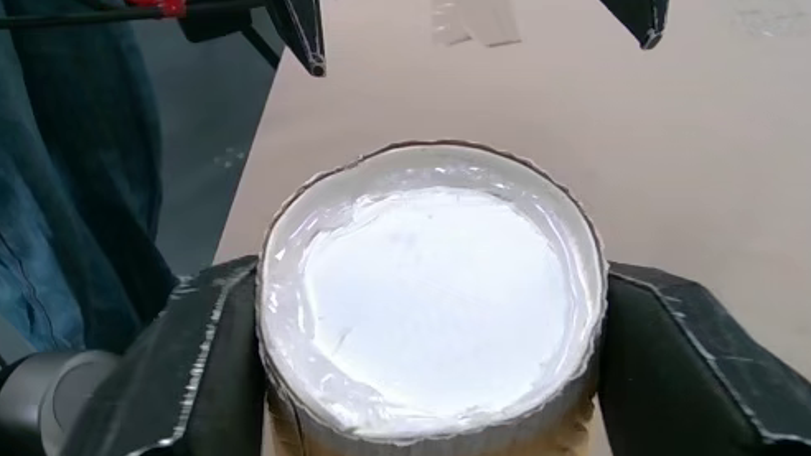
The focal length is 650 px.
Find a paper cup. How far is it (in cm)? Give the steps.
Position in the image: (434, 292)
Edge pixels: (262, 351), (594, 351)
Apparent span = 594 − 262 = 332 px
Actual span ≈ 4.4 cm
Distance from the camera = focal length × actual span / apparent span = 650 × 4.4 / 332 = 8.6 cm
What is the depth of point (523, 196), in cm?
10.4
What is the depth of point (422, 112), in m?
0.400
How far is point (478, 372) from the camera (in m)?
0.085
